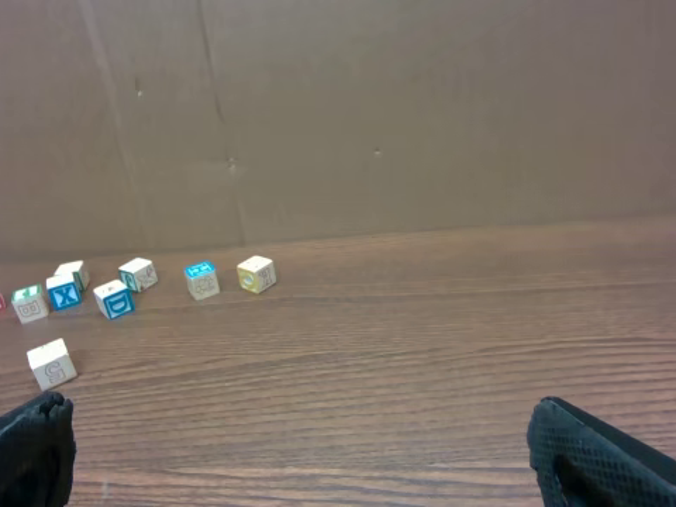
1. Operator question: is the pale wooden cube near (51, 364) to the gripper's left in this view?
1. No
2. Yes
2.
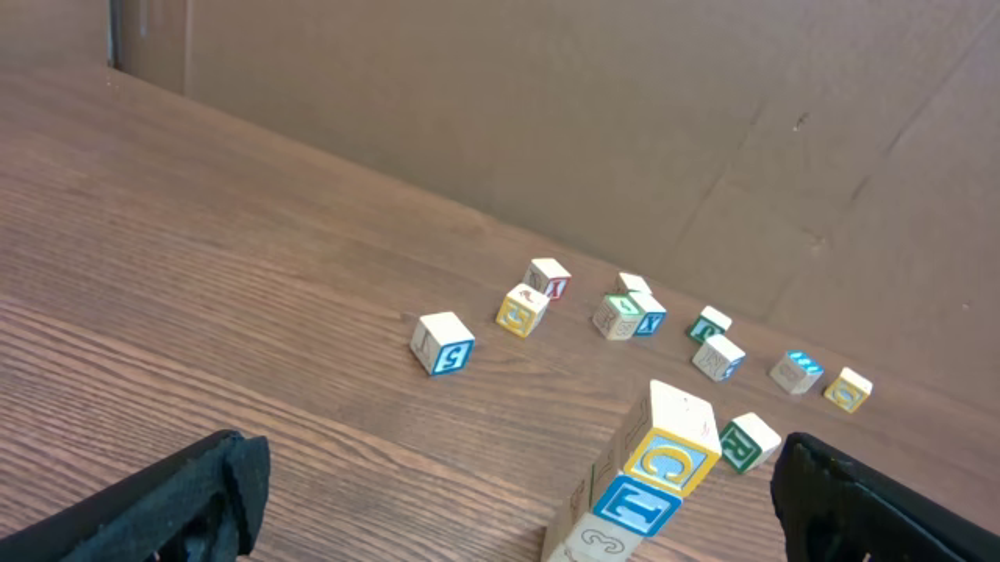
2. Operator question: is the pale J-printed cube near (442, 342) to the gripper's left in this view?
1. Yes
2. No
1.
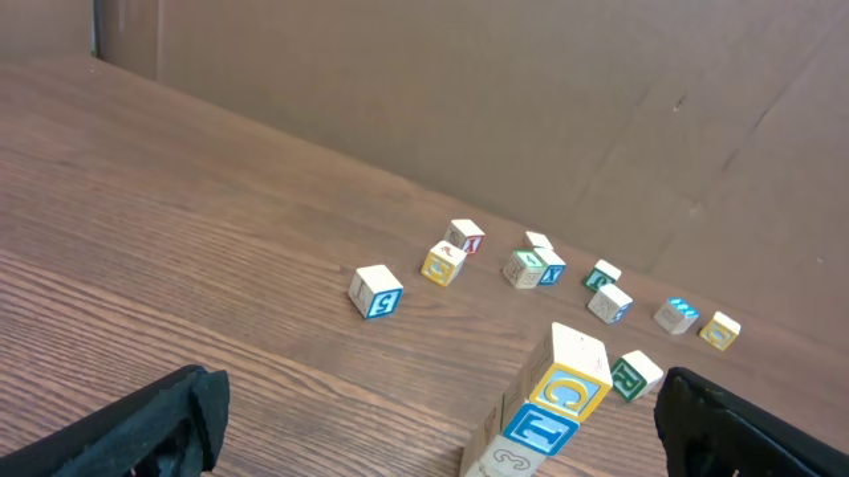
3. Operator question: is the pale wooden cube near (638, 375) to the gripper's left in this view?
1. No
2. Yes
1.
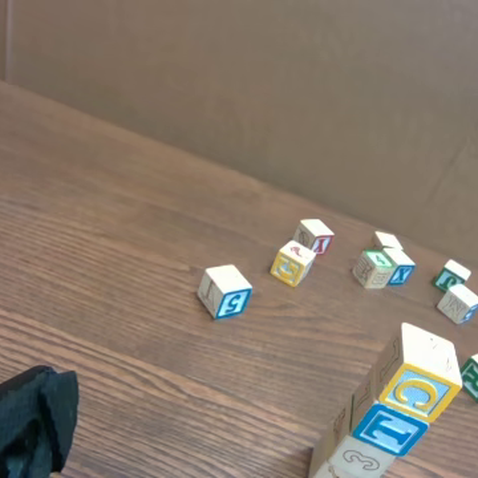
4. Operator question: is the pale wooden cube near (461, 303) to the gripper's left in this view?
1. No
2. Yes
1.
